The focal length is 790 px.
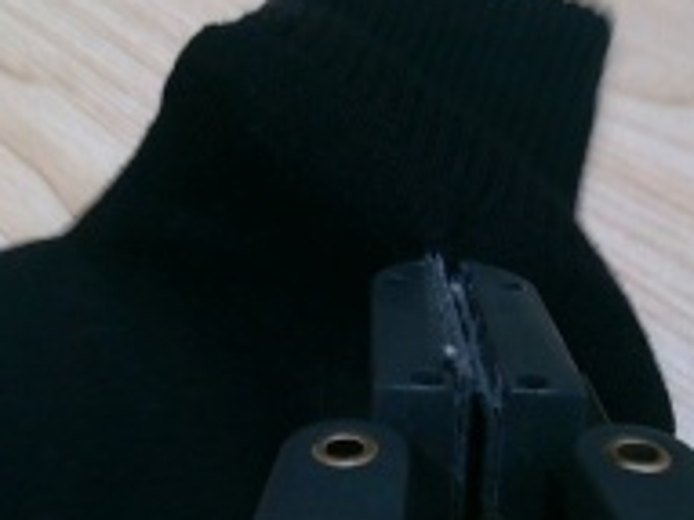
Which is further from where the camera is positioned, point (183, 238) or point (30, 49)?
point (30, 49)

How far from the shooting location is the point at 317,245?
0.12 m

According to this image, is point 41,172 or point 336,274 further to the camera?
point 41,172

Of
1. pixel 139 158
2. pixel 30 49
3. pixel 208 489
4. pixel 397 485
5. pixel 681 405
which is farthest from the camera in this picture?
pixel 30 49

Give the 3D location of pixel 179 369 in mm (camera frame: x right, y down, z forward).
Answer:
(-27, 18, 128)

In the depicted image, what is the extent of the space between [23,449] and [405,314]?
61 millimetres

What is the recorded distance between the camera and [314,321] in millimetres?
125

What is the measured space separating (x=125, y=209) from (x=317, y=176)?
0.148ft

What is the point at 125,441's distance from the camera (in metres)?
0.12

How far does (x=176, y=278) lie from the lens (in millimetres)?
138

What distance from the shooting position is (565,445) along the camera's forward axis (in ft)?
0.25

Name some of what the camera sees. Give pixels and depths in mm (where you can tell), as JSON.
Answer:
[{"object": "black sock", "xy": [67, 358], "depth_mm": 128}, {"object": "ribbed cuff", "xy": [456, 20]}]

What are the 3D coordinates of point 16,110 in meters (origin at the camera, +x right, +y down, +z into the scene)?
(-0.071, -0.032, 0.175)

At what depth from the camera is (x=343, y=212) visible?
4.73 inches

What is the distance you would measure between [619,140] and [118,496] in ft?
0.41

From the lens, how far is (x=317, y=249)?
0.408 ft

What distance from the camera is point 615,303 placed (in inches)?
5.14

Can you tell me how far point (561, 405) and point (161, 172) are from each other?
0.09 meters
